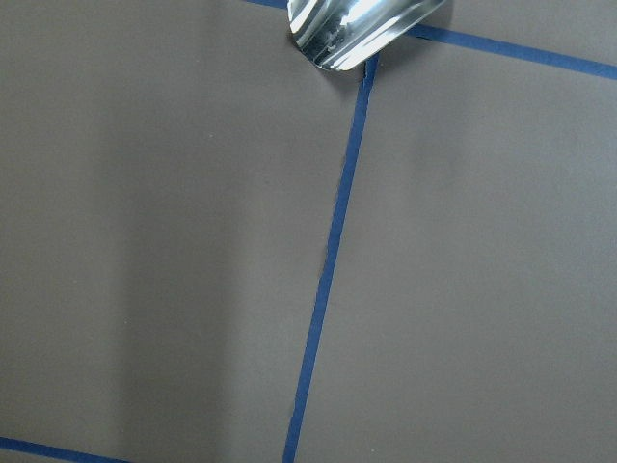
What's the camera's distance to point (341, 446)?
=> 38.2 cm
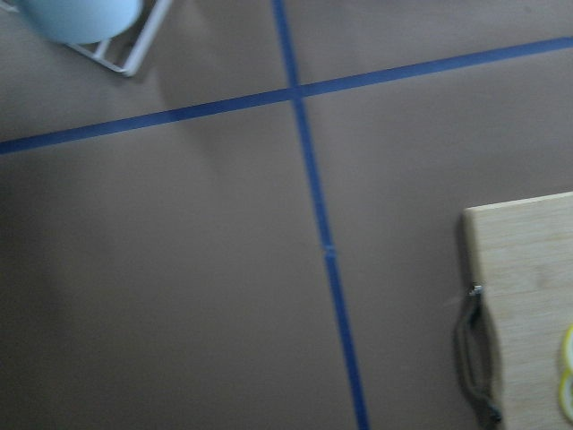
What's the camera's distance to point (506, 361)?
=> 33.6 cm
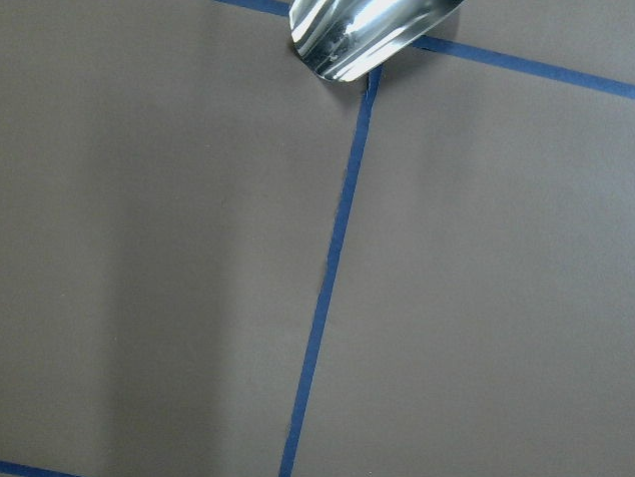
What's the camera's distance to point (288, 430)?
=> 38.0 cm
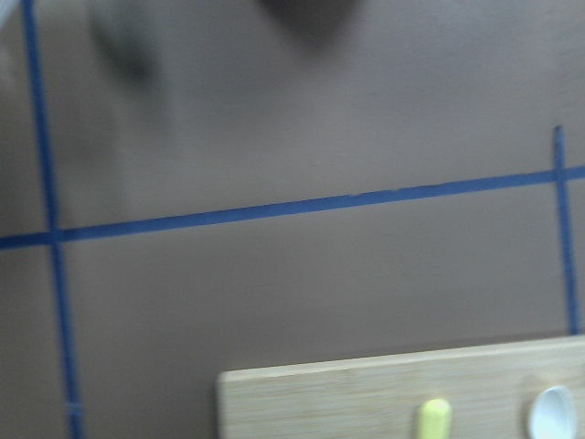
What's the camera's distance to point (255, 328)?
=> 33.5 cm
